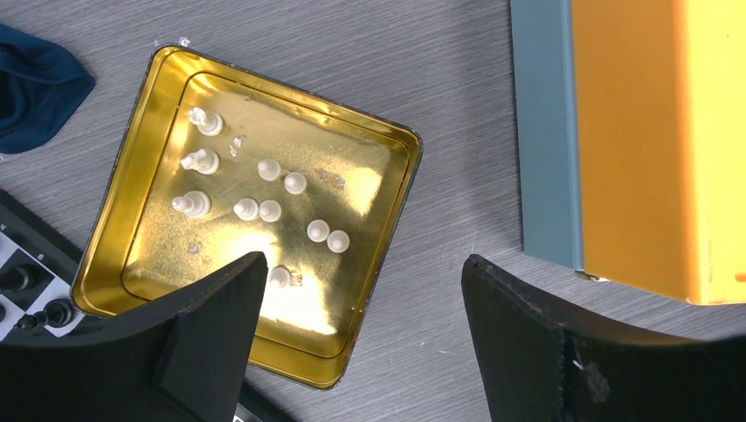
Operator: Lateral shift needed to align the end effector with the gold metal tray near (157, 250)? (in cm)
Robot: left by 14.8
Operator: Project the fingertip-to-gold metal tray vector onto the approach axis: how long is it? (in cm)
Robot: 7.4
